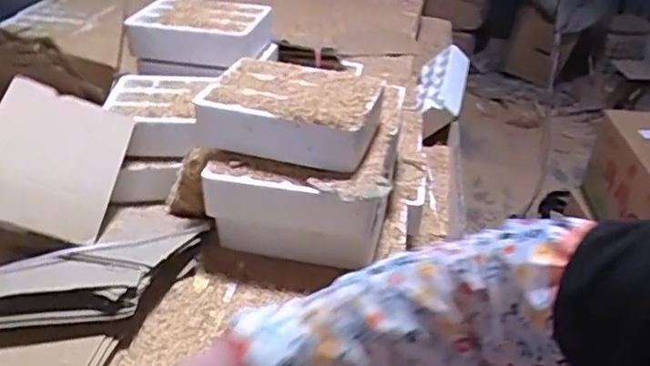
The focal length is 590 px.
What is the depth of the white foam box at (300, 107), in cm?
91.9
